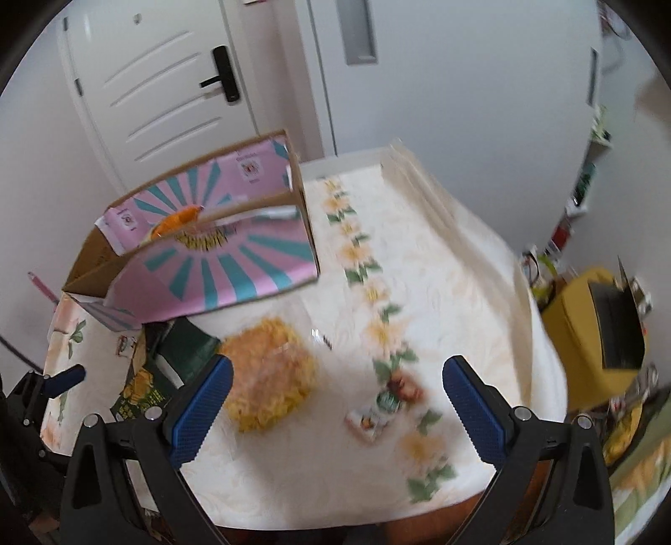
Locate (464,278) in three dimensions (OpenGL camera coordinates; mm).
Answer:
(125, 7, -228)

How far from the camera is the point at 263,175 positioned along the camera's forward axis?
12.27 inches

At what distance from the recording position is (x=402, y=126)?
1.126ft

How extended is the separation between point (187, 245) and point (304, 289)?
0.117 meters

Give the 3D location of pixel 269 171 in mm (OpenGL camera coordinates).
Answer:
(-88, 152, -309)

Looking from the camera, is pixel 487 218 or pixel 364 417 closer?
pixel 364 417

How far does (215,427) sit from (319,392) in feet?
0.310

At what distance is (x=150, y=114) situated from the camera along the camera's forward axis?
0.707 metres

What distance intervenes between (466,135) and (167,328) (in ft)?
1.803

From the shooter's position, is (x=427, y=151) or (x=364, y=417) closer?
(x=364, y=417)

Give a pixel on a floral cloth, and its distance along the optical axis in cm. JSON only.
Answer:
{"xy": [440, 268], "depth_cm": 23.9}

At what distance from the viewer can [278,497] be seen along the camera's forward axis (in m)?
0.135

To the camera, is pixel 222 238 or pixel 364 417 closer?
pixel 364 417

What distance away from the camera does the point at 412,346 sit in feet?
0.645

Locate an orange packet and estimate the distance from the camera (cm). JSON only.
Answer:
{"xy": [178, 218], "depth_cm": 27.9}

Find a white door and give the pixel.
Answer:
(159, 92)

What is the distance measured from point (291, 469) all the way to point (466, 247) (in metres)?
0.242

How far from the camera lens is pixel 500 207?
0.531m

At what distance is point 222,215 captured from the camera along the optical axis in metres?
0.174

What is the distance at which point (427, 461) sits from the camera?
139 millimetres

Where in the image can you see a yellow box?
(596, 327)
